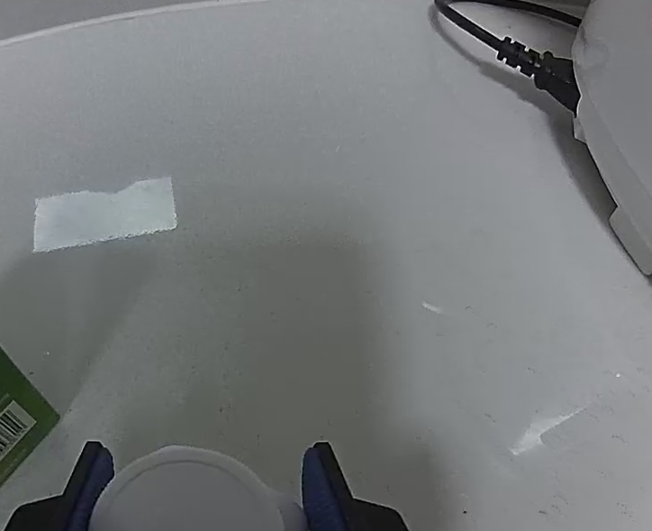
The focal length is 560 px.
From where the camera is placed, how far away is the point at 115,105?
0.242 meters

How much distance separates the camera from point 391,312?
202 millimetres

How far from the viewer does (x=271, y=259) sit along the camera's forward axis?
0.207m

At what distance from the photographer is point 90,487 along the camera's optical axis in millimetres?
89

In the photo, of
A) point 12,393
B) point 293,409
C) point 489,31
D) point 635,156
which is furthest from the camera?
point 489,31

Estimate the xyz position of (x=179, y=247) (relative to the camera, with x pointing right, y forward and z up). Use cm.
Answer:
(-5.5, 20.5, 0.7)

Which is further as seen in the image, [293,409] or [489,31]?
[489,31]

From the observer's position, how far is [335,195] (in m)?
0.227

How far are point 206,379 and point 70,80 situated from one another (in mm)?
175

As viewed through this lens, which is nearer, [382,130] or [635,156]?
[635,156]

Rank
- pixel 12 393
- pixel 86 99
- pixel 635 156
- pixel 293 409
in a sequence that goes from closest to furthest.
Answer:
pixel 12 393 < pixel 293 409 < pixel 635 156 < pixel 86 99

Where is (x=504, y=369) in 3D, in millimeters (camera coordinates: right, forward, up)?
(67, 196, -36)

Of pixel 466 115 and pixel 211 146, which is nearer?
pixel 211 146

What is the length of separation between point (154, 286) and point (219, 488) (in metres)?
0.115

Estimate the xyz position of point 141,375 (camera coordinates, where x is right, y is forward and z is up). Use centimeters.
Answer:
(-6.1, 17.6, -3.7)

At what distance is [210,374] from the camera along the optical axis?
7.10 inches

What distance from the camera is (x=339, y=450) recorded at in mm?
173

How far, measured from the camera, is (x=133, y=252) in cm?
20.1

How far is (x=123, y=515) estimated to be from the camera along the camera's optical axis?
86 mm

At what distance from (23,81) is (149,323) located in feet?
0.533

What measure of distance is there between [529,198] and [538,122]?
0.190 ft

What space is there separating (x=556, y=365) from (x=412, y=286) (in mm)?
65

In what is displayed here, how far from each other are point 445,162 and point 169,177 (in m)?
0.121
